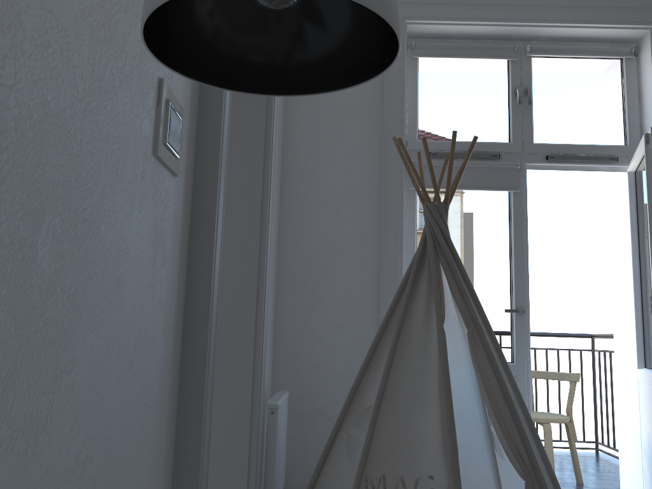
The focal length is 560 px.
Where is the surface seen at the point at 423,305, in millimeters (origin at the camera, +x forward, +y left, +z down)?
(2013, -348, 203)

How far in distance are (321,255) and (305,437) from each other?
2.83 ft

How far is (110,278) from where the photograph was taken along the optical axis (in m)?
0.73

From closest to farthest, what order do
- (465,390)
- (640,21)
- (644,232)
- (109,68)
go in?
1. (109,68)
2. (465,390)
3. (644,232)
4. (640,21)

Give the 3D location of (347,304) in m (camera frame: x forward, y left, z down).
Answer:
(2.74, -0.10, 0.27)

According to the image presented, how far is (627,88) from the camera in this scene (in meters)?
3.02

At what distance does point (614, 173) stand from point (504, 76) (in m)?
0.88

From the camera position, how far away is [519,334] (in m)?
2.83

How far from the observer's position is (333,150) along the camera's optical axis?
2.86m

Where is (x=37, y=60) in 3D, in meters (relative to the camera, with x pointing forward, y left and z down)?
(0.54, 0.28, -0.18)

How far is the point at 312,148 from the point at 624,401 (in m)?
2.17

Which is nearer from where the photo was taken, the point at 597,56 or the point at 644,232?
the point at 644,232

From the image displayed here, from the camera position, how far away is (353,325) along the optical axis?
8.95ft

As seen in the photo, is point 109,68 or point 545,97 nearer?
point 109,68

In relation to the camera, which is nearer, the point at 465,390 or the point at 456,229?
the point at 465,390

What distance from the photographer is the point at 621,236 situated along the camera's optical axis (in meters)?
3.16

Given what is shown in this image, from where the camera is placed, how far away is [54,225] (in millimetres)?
581

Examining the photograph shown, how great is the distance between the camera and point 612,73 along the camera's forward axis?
3047mm

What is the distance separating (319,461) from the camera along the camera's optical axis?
79.2 inches

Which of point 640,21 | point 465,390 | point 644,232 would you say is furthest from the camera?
point 640,21

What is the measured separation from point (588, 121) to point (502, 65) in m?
0.55

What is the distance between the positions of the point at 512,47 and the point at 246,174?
6.03ft

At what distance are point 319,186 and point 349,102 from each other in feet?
1.53
